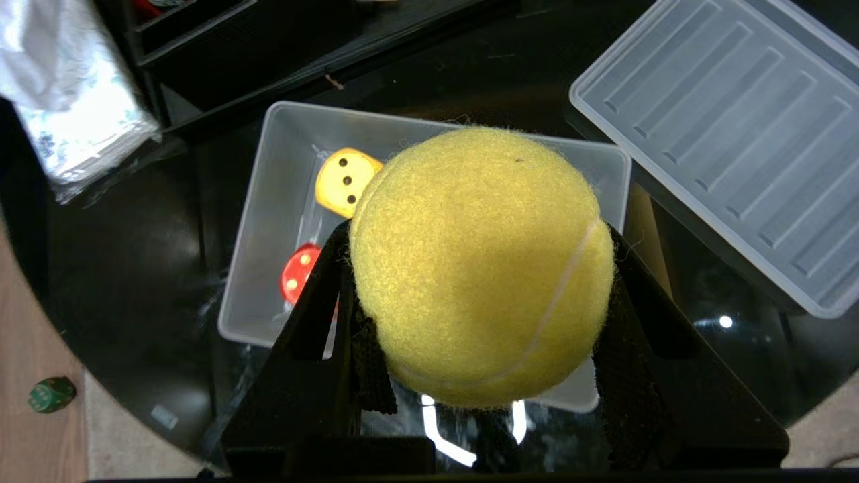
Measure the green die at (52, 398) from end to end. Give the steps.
Actual span ≈ 6.8 cm
Edges: (45, 378), (57, 410)
Apparent span = sqrt((57 - 45)^2 + (410 - 378)^2) = 34 px
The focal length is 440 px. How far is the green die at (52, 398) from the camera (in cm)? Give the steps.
Distance from the camera = focal length * actual span / apparent span = 440 * 6.8 / 34 = 88.0 cm
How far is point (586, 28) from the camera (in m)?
0.390
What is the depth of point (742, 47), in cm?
36.6
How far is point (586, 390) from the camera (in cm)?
29.1
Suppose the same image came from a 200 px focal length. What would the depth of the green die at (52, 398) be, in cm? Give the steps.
Distance from the camera = focal length * actual span / apparent span = 200 * 6.8 / 34 = 40.0 cm
